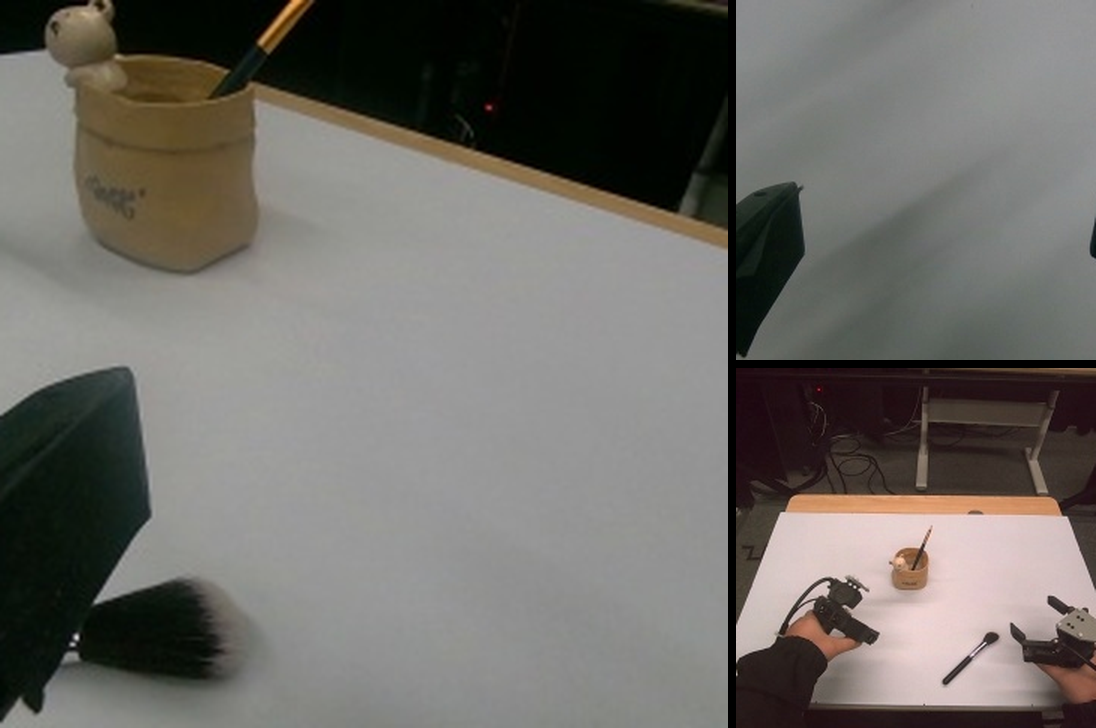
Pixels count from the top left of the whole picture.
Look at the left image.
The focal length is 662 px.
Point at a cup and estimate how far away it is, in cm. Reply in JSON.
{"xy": [168, 159], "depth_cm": 27.2}
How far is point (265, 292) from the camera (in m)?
0.299
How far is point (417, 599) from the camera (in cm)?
18.0
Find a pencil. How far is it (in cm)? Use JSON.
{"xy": [265, 47], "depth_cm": 28.9}
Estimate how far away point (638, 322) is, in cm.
31.6
